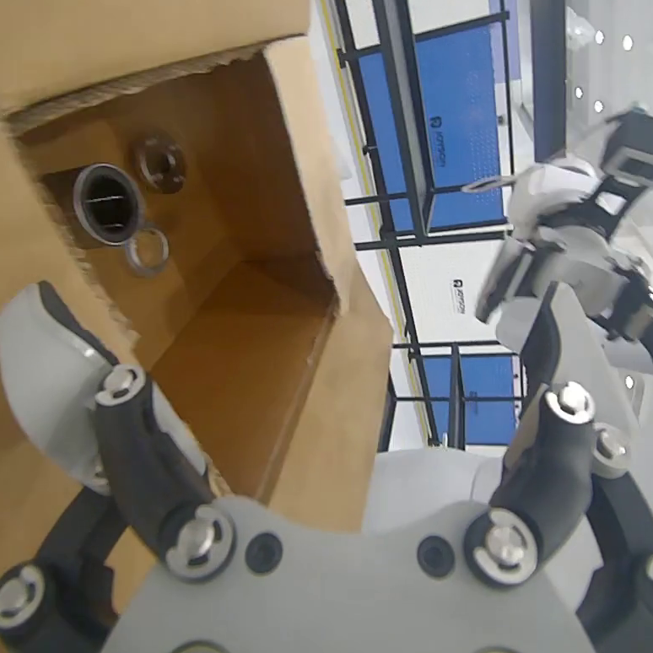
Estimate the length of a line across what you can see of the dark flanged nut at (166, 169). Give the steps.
Actual span ≈ 5.6 cm
Edge pixels: (137, 140), (183, 185)
Apparent span = √((183 − 137)² + (185 − 140)²) = 64 px
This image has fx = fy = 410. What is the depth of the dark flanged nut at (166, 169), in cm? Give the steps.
Depth = focal length × actual span / apparent span = 410 × 5.6 / 64 = 35.9 cm
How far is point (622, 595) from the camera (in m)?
0.06
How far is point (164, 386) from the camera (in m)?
0.33
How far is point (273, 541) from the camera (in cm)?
5.8
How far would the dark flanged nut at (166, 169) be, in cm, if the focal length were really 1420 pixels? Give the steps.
Depth = focal length × actual span / apparent span = 1420 × 5.6 / 64 = 124.2 cm
